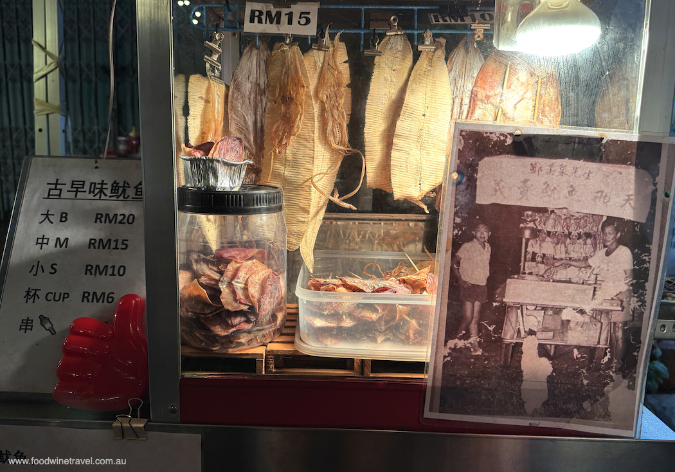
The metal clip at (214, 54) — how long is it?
5.3cm
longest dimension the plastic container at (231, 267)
18.7cm
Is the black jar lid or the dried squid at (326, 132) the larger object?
the dried squid
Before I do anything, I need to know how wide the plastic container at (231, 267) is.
12.3cm
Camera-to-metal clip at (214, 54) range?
66.9cm
